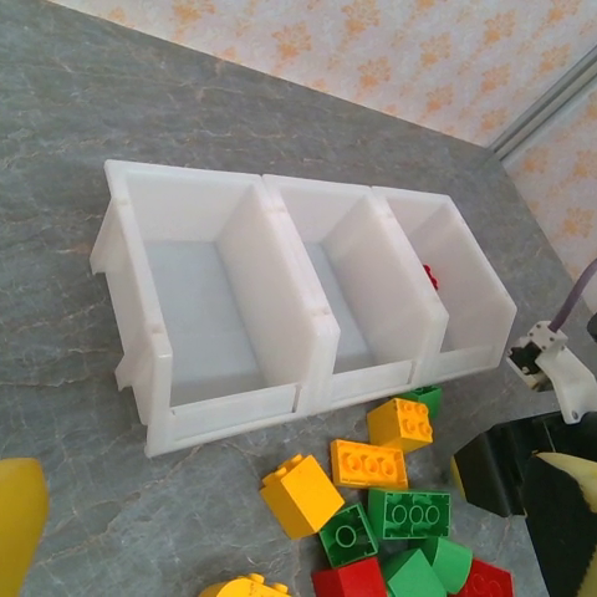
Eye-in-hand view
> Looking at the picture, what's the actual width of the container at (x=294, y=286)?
Approx. 18.5 cm
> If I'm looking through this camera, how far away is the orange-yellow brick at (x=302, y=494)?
Approx. 30.9 cm
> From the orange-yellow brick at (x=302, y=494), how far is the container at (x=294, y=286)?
Approx. 13.6 cm
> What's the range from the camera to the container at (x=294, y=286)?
Approx. 34.0 cm
